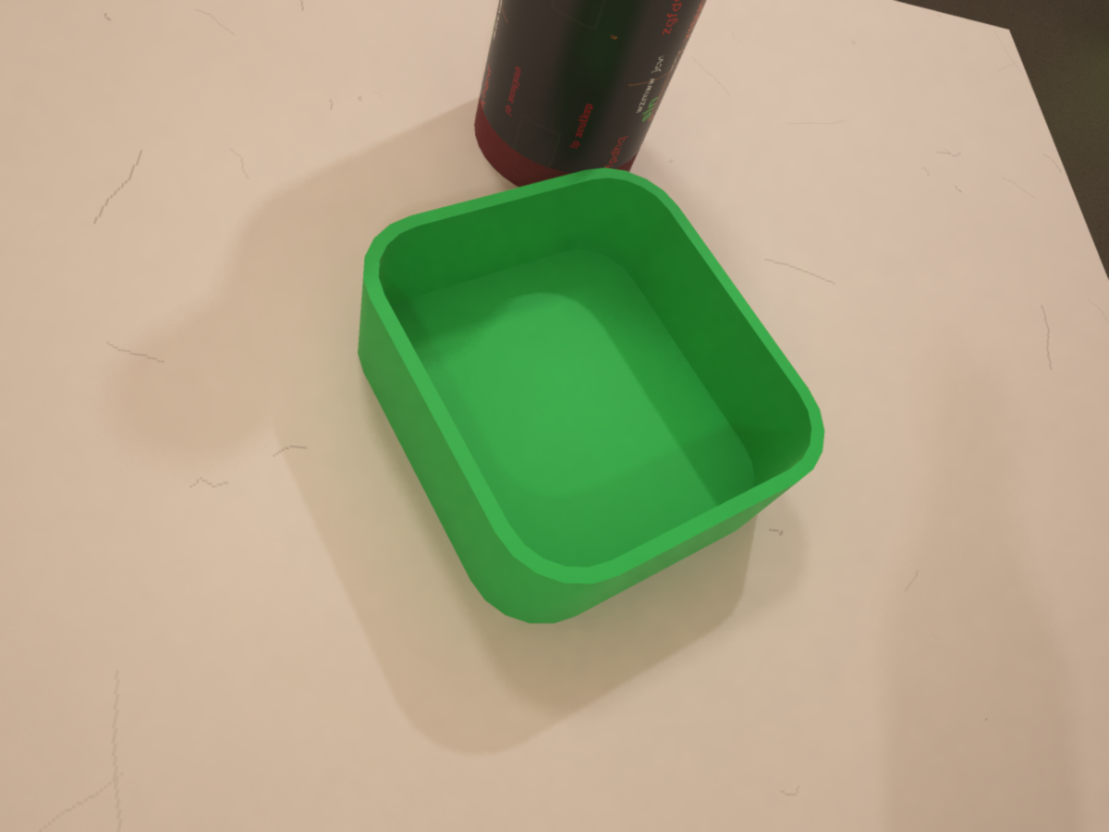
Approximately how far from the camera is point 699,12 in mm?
258

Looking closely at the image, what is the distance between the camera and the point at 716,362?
272 mm

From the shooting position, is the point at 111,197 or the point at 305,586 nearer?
the point at 305,586

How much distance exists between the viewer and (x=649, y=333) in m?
0.287

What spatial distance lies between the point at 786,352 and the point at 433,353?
130mm

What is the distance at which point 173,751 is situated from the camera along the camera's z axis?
197 millimetres

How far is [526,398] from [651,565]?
0.232ft

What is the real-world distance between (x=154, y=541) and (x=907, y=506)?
237 mm

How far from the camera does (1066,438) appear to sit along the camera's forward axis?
0.317 meters

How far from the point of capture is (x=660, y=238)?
0.275 meters

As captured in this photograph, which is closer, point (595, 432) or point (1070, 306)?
point (595, 432)

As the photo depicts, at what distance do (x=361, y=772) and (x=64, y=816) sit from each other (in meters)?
0.066

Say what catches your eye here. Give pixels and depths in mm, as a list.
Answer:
- tray (578,387): 269 mm

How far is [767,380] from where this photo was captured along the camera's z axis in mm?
253

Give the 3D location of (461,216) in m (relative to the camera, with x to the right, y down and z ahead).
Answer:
(-0.028, -0.059, 0.245)

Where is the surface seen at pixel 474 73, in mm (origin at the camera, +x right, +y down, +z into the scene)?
(-32, -138, 331)

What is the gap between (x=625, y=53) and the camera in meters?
0.253

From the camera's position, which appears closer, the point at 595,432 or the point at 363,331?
the point at 363,331
